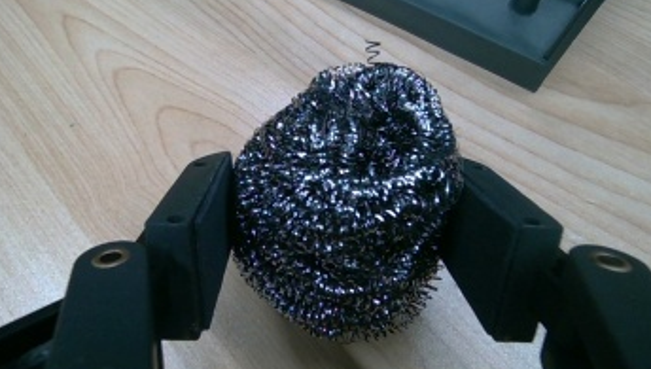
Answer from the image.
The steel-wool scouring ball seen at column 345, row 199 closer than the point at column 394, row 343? Yes
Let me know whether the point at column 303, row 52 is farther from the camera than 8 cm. Yes
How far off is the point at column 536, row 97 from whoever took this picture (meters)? 0.156 m
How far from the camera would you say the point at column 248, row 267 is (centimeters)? 8.9 cm
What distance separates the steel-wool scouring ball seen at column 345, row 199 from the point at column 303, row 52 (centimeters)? 10.4 cm
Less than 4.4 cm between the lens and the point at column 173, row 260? No
